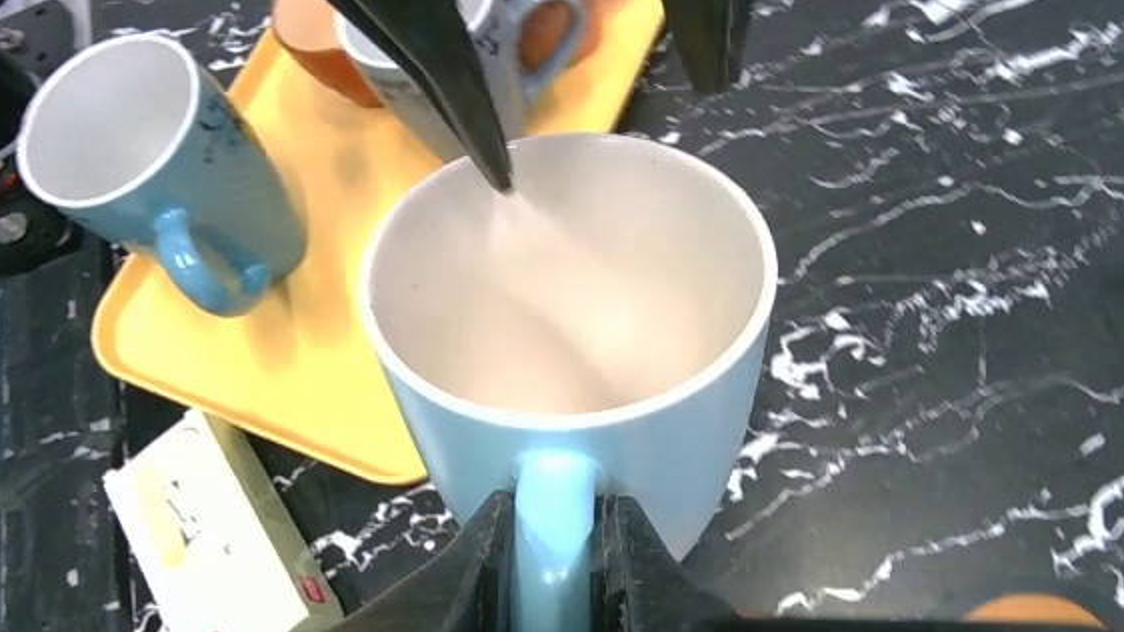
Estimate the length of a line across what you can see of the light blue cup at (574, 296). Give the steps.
True size ~ 9.7 cm
Edge pixels: (512, 150), (685, 555)
Size in pixels = sqrt((685 - 512)**2 + (555 - 150)**2) = 440 px
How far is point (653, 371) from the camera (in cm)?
20.0
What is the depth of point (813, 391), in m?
0.33
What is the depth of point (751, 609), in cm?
30.5
